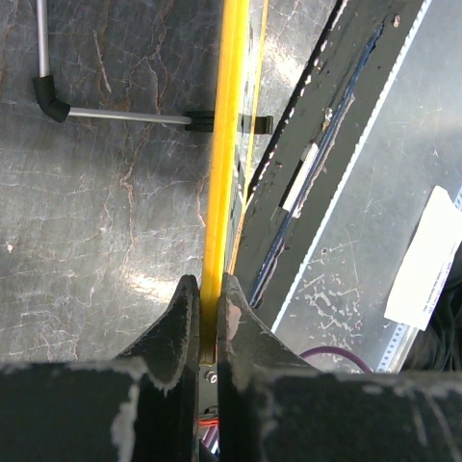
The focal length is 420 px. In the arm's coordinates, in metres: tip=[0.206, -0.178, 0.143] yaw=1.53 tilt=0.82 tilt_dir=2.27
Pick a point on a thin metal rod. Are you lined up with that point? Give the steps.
Thin metal rod: pixel (76, 113)
Where the gripper would land if it went straight down: (66, 198)
Offset right in the image: about 0.011 m
Offset up in the image: about 0.049 m
Image right, in the arm's axes = (cos(yaw), sin(yaw)) = (cos(1.53), sin(1.53)) = (0.041, 0.999)
Image up, in the arm's axes = (-sin(yaw), cos(yaw)) = (-0.999, 0.041)
Move = offset right * image right + offset up * image up = 0.011 * (0.041, 0.999) + 0.049 * (-0.999, 0.041) = (-0.049, 0.013) m
Goal = tip + move = (0.206, -0.178) + (-0.049, 0.013) = (0.157, -0.165) m
Distance to move = sqrt((-0.049)^2 + 0.013^2) = 0.051 m
Lined up (within 0.02 m)? 0.051 >= 0.02, so no
